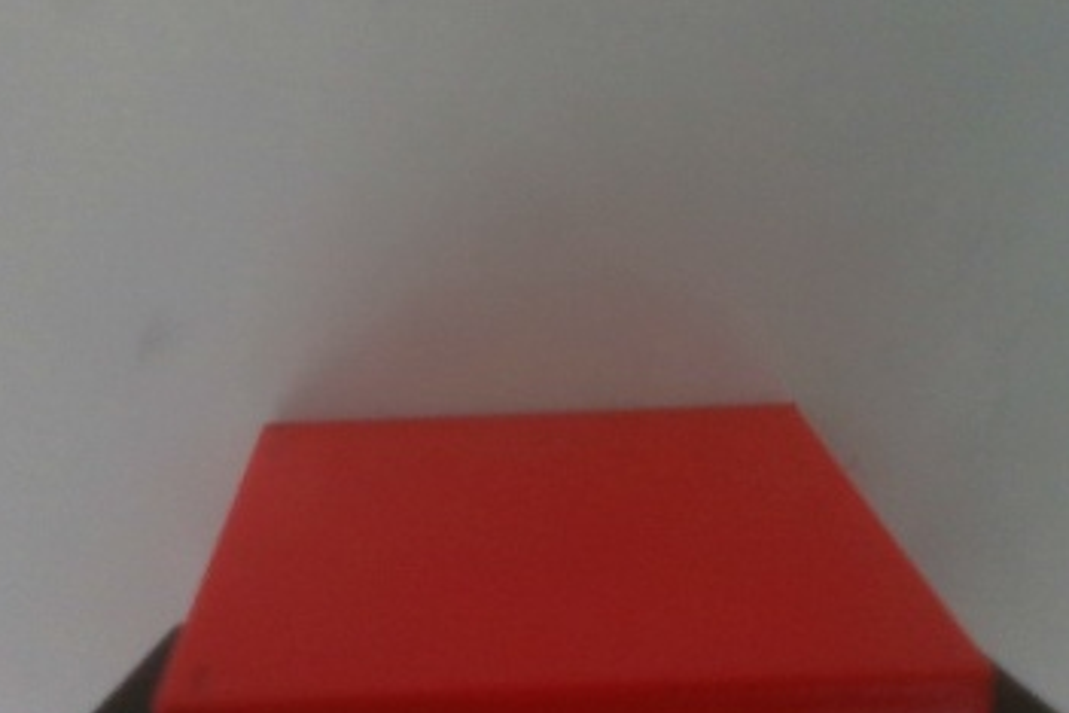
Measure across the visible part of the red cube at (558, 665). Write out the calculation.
Physical size ~ 5.3 cm
Edges: (172, 665), (988, 665)
Size in pixels = 988 - 172 = 816 px
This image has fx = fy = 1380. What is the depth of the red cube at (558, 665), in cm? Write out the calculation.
Depth = focal length * physical size / size in pixels = 1380 * 5.3 / 816 = 9.0 cm
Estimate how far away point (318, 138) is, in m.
0.125
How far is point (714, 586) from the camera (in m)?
0.099
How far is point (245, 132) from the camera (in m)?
0.124
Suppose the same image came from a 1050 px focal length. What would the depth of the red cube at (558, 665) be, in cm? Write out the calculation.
Depth = focal length * physical size / size in pixels = 1050 * 5.3 / 816 = 6.8 cm
